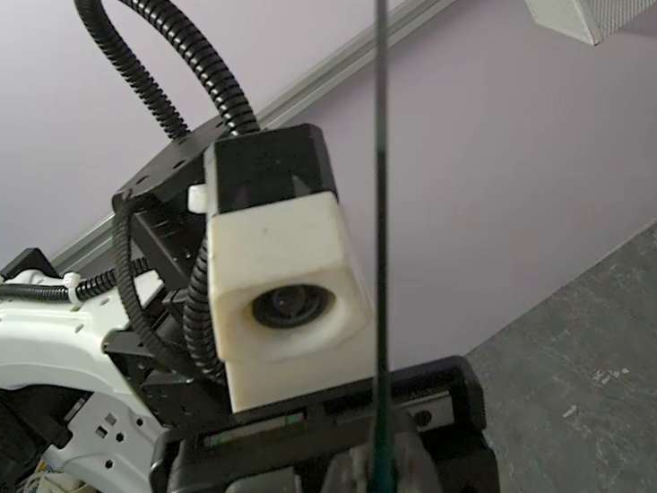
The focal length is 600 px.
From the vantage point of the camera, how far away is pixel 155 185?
23.6cm

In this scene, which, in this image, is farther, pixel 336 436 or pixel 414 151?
pixel 414 151

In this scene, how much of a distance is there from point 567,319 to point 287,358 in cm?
65.8

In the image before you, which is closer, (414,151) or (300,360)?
(300,360)

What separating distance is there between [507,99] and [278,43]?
0.29m

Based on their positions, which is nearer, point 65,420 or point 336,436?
point 336,436

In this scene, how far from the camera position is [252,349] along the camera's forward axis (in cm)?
14.8

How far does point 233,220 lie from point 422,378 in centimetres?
8.8

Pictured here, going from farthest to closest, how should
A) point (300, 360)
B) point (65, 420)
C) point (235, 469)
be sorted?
point (65, 420) > point (235, 469) > point (300, 360)

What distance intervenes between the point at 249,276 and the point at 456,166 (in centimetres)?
64.2

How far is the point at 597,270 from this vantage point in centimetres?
75.7

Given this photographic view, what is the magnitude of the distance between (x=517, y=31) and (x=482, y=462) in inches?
23.55

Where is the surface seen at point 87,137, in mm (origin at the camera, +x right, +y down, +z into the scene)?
(-281, -125, 726)

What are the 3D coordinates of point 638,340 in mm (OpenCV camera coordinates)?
(334, 91, 644)

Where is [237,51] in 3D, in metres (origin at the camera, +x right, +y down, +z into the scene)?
(-0.104, -0.215, 0.689)

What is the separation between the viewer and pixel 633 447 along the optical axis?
1.868 ft

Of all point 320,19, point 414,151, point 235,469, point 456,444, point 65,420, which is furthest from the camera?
point 414,151

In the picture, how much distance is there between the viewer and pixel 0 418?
0.45 metres

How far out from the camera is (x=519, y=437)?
659mm

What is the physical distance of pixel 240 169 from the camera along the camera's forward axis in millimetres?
148

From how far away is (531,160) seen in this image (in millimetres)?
744

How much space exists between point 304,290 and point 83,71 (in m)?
0.65

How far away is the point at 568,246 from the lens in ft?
2.61
